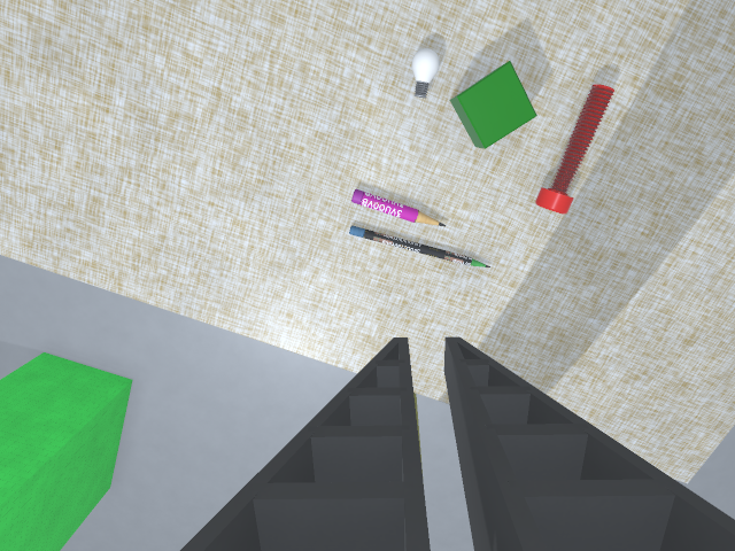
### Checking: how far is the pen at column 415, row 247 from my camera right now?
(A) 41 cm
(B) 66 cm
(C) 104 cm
(A) 41 cm

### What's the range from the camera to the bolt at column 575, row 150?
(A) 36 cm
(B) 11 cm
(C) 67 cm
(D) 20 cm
(A) 36 cm

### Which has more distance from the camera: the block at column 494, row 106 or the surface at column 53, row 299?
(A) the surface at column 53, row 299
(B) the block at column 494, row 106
(A) the surface at column 53, row 299

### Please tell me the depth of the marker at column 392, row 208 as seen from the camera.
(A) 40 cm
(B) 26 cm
(A) 40 cm

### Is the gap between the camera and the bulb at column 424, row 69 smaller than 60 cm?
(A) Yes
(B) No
(A) Yes

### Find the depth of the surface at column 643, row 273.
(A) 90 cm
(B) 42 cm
(B) 42 cm

